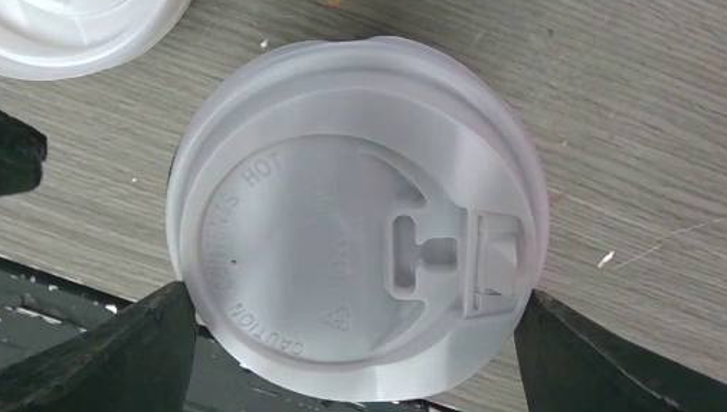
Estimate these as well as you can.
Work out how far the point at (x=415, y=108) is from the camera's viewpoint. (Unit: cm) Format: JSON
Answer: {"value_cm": 12.1}
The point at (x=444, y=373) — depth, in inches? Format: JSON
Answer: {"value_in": 5.6}
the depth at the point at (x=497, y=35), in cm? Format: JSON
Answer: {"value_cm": 22.0}
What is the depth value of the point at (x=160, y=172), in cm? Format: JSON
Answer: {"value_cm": 24.9}
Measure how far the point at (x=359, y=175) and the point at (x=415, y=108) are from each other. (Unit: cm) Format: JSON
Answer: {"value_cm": 1.8}
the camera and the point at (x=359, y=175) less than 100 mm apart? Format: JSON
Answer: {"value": false}
